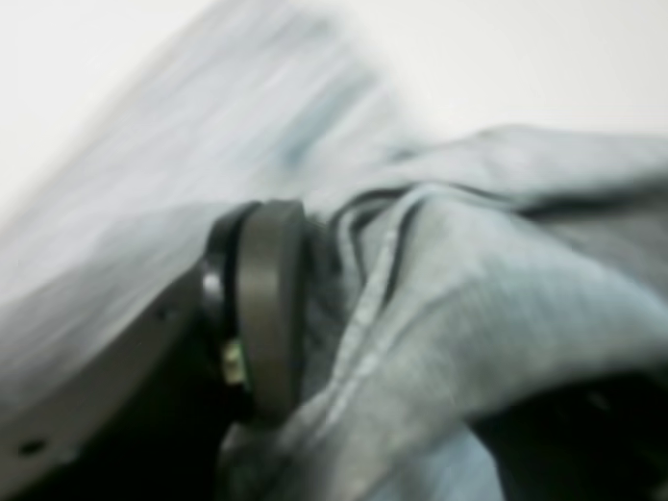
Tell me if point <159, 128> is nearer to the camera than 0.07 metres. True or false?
false
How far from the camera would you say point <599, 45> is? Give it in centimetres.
17.7 centimetres from the camera.
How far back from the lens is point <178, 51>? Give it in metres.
Somewhere near 0.135 metres.
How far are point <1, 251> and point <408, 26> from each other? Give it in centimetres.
That's roughly 11.9 centimetres.
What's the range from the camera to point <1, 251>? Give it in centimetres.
About 12.5 centimetres.
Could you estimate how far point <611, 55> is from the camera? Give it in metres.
Close to 0.180 metres.
